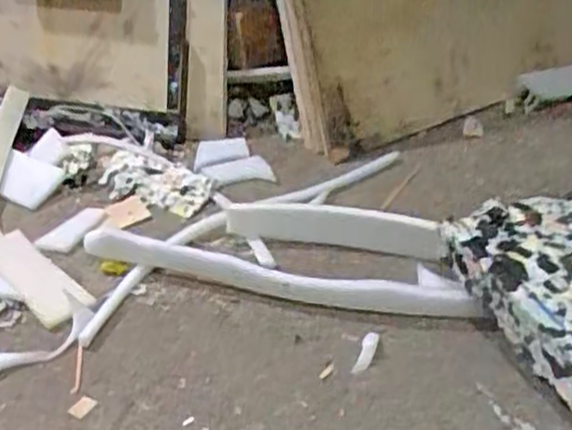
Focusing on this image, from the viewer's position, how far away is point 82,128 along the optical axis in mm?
1020

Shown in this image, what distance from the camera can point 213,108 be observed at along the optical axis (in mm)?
1015

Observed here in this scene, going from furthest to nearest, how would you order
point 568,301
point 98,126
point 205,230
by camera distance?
1. point 98,126
2. point 205,230
3. point 568,301

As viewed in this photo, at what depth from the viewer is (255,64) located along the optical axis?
3.358 feet

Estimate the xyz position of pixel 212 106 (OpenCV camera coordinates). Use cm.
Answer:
(-10.4, -15.4, 101.0)

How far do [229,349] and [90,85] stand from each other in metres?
0.53

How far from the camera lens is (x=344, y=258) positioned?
790mm

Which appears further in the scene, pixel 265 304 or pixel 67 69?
pixel 67 69

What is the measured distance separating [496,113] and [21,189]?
2.289 feet

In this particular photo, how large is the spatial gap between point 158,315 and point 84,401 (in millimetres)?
136

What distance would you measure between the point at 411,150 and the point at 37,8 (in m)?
0.58

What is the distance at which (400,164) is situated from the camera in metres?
0.93

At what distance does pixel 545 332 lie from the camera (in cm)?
53.8

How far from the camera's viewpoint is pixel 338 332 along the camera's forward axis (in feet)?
2.20

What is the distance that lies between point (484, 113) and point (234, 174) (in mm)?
371

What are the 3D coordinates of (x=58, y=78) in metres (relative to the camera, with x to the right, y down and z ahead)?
(-0.341, -0.205, 1.060)

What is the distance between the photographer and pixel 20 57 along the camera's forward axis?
3.491ft

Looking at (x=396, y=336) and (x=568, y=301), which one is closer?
(x=568, y=301)

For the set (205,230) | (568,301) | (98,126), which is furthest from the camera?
(98,126)

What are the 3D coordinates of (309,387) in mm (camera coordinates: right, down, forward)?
(20, 146, 608)

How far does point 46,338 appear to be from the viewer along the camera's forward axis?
2.296ft

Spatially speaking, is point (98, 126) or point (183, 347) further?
point (98, 126)

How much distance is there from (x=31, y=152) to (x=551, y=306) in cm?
73.5
